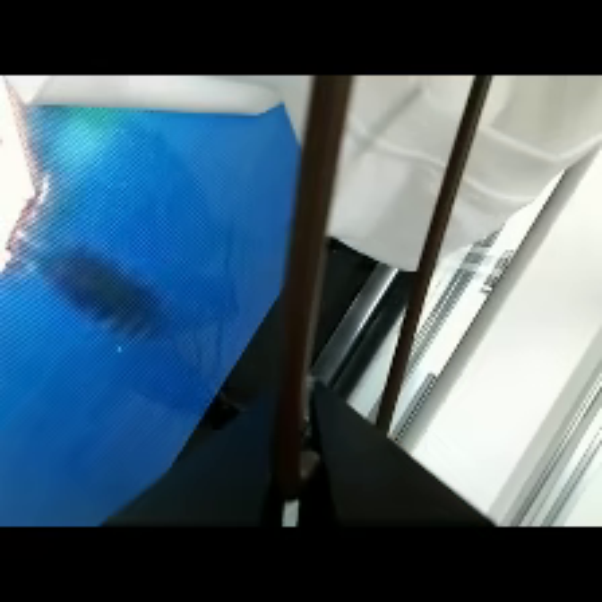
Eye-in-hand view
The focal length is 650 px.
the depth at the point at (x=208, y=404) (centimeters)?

30.9

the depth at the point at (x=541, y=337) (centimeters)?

34.6

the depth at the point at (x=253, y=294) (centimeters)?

30.7

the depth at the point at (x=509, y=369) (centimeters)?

34.4

